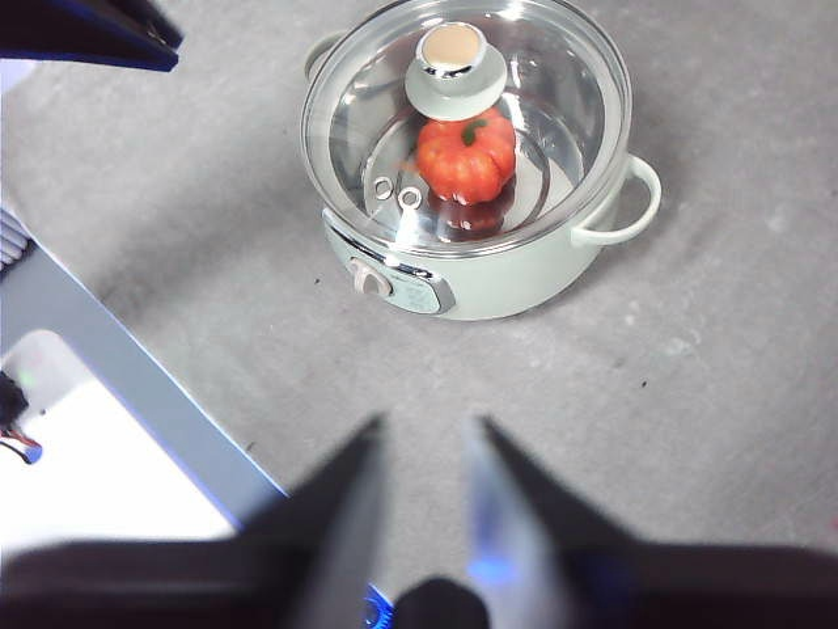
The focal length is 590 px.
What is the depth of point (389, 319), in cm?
52.9
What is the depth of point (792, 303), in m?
0.483
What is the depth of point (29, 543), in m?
0.489
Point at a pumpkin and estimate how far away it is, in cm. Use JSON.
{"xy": [465, 157], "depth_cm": 45.6}
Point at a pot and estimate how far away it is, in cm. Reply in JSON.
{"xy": [524, 283], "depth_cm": 43.7}
